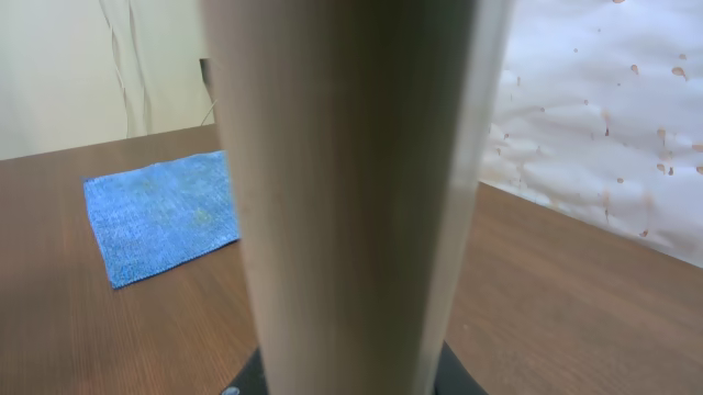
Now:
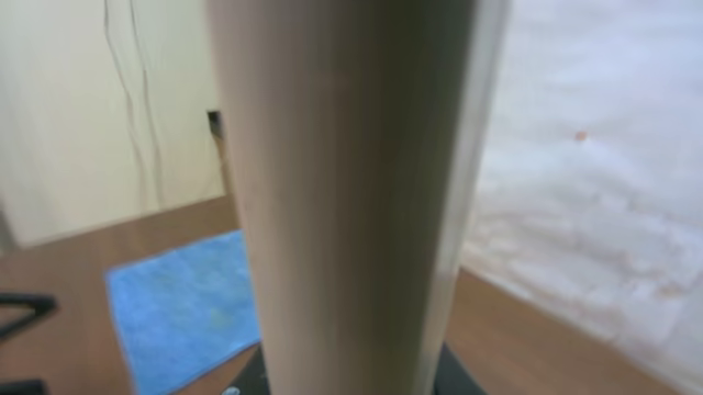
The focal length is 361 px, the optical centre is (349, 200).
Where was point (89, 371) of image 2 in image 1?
[56, 259]
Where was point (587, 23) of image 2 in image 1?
out of view
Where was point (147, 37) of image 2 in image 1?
out of view
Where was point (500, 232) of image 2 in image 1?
[515, 133]
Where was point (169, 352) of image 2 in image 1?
[147, 244]
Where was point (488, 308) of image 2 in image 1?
[500, 213]
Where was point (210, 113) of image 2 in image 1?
[201, 60]
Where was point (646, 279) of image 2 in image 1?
[687, 158]
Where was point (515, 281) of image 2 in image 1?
[530, 187]
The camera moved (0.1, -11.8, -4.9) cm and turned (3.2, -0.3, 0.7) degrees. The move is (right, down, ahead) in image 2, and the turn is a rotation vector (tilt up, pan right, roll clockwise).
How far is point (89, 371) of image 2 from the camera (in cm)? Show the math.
Match in image 1: (56, 259)
Lens distortion: small
With the camera's turn undone = (56, 259) rotated by (-3.2, 0.3, -0.7) degrees = (57, 283)
Disparity in y = 283 − 371 = -88 px
Pixels from centre = 283 − 200 = 83 px
Depth = (focal length × move down − pixels from centre × move ahead) ÷ disparity = (361 × (-11.8) − 83 × (-4.9)) ÷ (-88) = (-4259.8 − (-406.7)) ÷ (-88) = -3853.1 ÷ (-88) = 43.8 cm
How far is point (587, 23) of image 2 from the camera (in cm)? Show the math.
Match in image 1: out of view, so can't triangulate
Depth ≈ 40.5 cm
